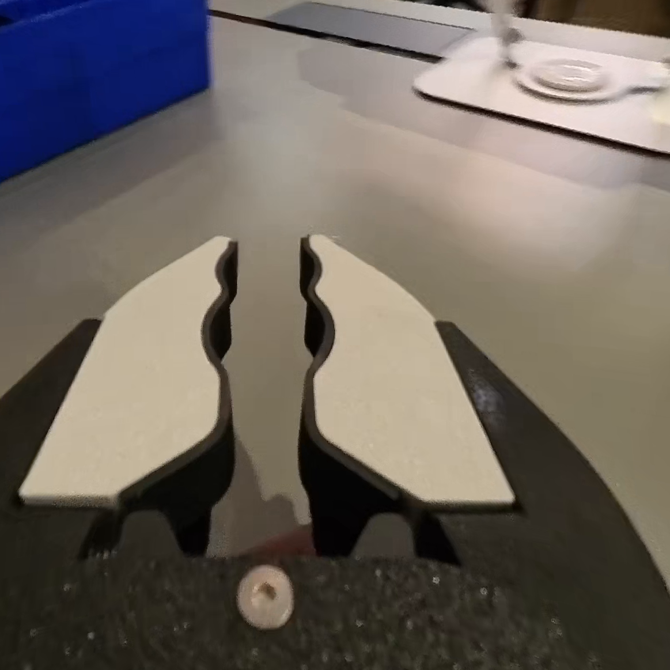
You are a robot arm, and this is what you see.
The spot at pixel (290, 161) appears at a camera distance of 13.5 inches.
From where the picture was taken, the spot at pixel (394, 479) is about 2.8 inches away.
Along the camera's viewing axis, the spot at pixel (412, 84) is 16.9 inches out.
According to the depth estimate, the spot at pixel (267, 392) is 8.5 inches from the camera.
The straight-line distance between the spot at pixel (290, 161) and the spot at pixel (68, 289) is 7.3 inches.
